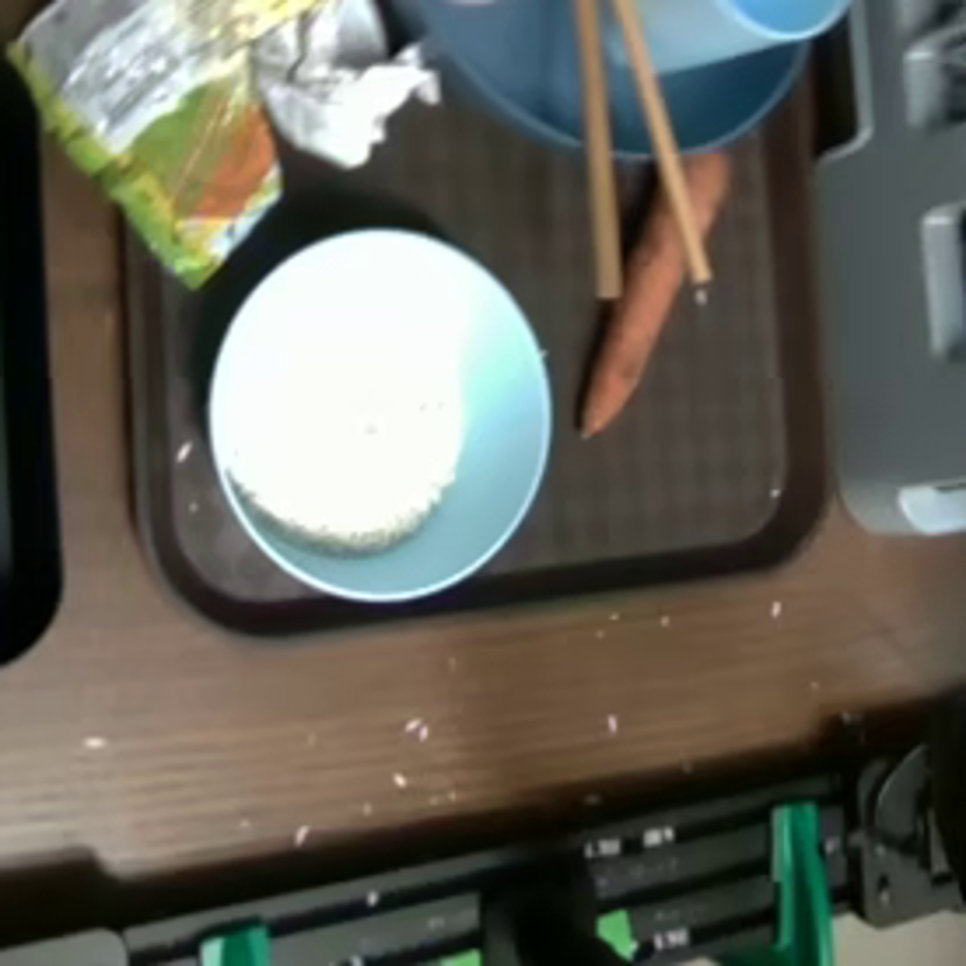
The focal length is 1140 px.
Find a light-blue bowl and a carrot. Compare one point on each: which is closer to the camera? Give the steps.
Light-blue bowl: at (379, 281), depth: about 39.6 cm
Carrot: at (659, 253), depth: about 44.8 cm
Comparison: 39.6 < 44.8
Answer: light-blue bowl
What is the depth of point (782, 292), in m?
0.498
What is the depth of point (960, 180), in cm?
45.2
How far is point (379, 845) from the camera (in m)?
0.409
